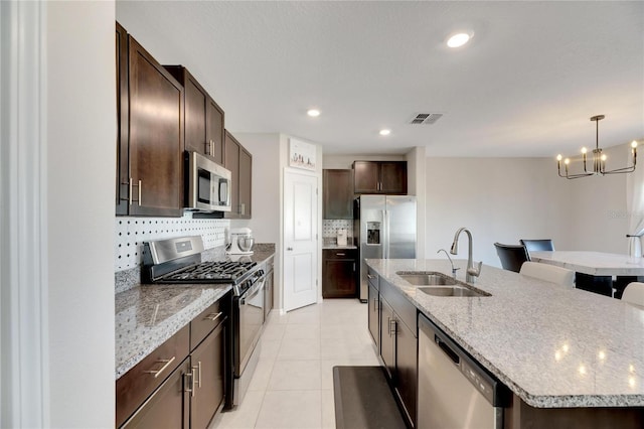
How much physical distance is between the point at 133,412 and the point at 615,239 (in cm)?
672

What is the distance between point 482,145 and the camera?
449 cm

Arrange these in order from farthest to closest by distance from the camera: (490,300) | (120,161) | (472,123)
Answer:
(472,123)
(490,300)
(120,161)

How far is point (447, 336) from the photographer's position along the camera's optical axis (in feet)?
3.79

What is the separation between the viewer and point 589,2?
1.52 meters

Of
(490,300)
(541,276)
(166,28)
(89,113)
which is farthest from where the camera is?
(541,276)

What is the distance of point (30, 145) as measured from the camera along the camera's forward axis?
1.40 ft

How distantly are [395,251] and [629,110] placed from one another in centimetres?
315

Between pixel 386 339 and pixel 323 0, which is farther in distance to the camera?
pixel 386 339

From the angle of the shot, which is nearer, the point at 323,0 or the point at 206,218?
the point at 323,0

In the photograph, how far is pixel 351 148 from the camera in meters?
4.67

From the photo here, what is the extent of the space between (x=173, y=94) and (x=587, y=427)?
2.28 m

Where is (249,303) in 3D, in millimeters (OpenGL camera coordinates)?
(-565, -690, -2088)

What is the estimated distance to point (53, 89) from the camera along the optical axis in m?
0.48

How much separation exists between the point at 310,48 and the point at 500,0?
1159mm

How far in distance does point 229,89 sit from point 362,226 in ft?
9.07

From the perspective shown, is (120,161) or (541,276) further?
(541,276)

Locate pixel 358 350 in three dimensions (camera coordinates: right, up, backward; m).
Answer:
(0.37, -1.38, -2.72)

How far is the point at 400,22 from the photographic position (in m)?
1.67

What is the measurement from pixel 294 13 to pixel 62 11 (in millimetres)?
1412

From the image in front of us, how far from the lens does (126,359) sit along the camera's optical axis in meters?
0.84

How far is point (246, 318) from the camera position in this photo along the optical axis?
2.00 m

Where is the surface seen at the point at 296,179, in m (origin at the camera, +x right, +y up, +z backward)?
(-0.38, 0.52, -4.03)
